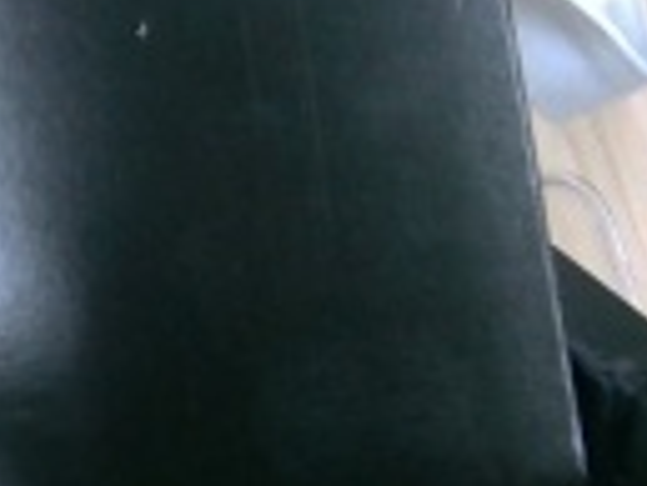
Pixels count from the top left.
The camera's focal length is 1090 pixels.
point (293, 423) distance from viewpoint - 7.3 cm
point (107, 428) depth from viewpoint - 7.0 cm
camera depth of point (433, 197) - 7.8 cm
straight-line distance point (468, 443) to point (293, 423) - 1.2 cm
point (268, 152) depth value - 7.5 cm
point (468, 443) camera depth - 7.6 cm
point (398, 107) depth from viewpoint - 7.8 cm
